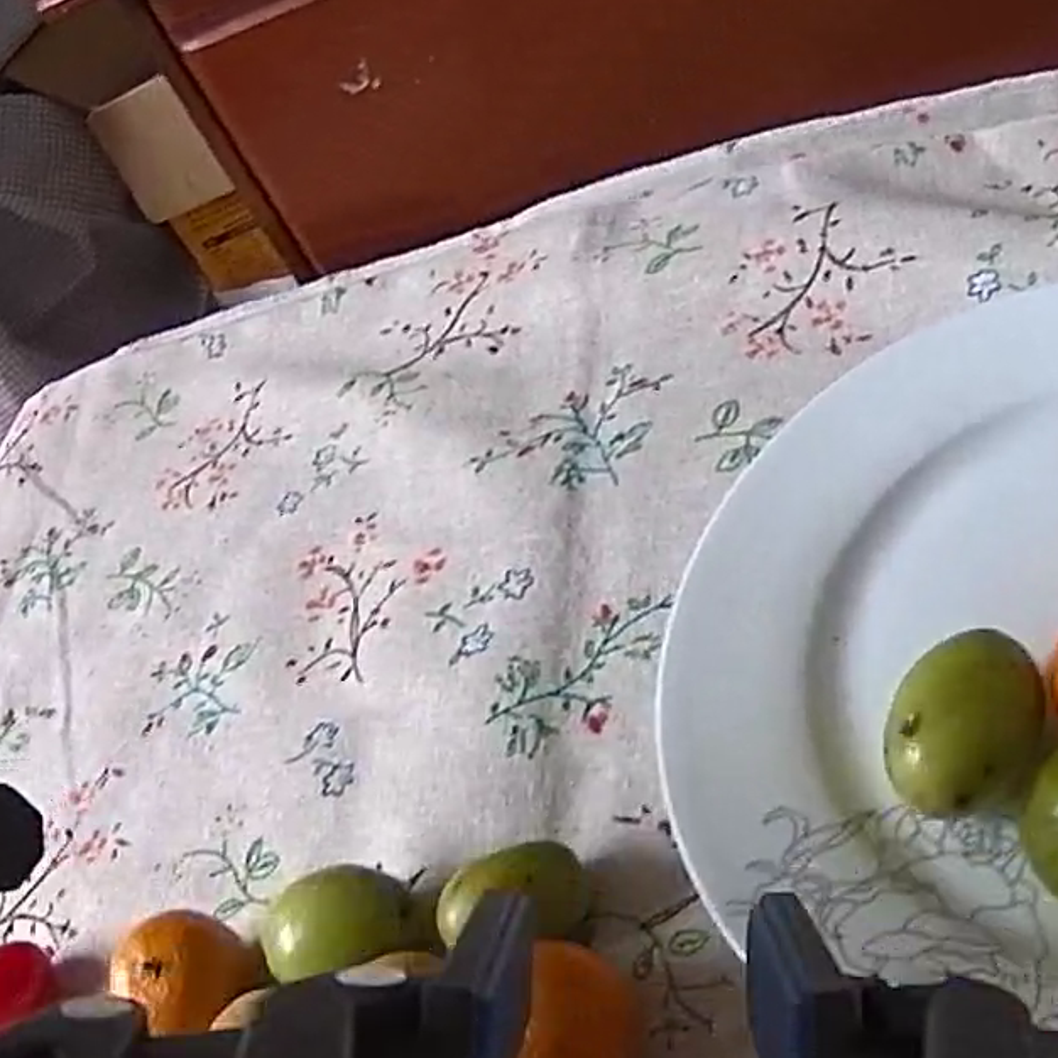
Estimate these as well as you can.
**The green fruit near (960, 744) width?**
1.1 inches

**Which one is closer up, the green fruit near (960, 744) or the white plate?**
The green fruit

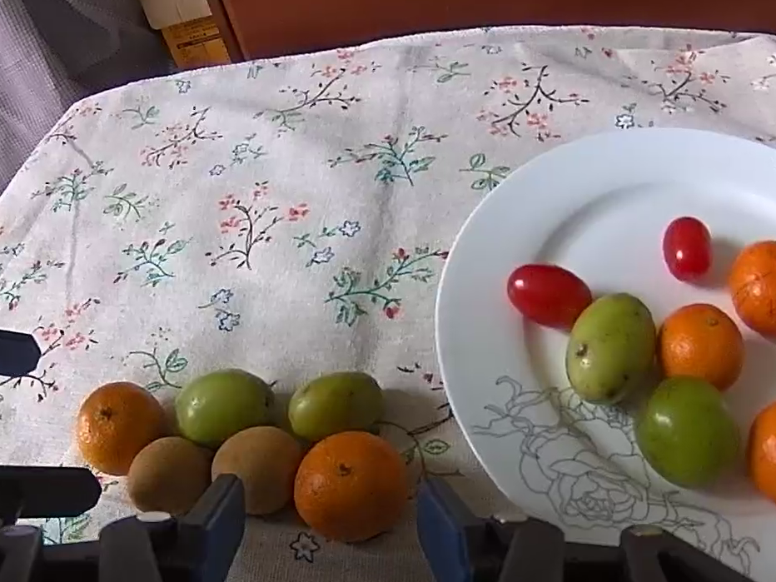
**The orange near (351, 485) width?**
1.3 inches

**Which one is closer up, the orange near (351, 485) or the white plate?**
The orange

